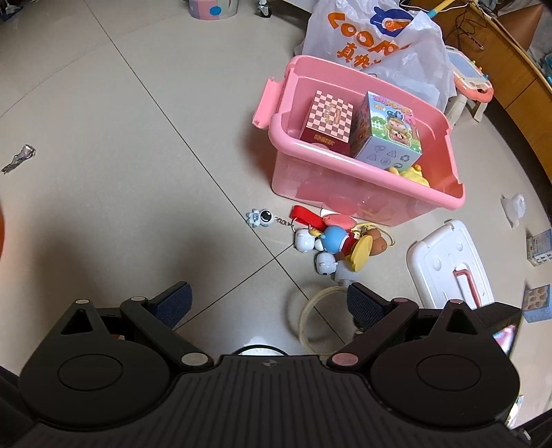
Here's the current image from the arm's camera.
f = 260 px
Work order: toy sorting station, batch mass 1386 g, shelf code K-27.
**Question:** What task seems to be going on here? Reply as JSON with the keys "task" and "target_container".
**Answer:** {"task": "tidying toys from the floor", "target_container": "pink plastic bin"}

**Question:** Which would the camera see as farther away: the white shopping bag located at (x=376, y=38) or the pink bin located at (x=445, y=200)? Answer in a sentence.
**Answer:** Measured from the camera, the farther of the white shopping bag located at (x=376, y=38) and the pink bin located at (x=445, y=200) is the white shopping bag.

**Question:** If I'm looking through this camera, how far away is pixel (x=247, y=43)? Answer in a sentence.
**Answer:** Along the camera's viewing axis, pixel (x=247, y=43) is 0.550 m out.

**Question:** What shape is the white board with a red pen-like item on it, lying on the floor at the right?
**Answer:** Rectangle with rounded corners

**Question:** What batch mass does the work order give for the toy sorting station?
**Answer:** The work order gives a batch mass of 1386 g.

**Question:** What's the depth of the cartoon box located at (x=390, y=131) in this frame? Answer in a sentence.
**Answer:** Relative to the camera, the cartoon box located at (x=390, y=131) sits at a depth of 0.298 m.

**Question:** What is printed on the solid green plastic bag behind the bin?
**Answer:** The bag behind the bin is white rather than green, and it has orange and blue cartoon-like prints on it.

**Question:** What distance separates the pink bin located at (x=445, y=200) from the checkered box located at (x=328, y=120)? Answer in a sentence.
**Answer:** In the real scene, the pink bin located at (x=445, y=200) and the checkered box located at (x=328, y=120) are separated by 0.191 m, point to point.

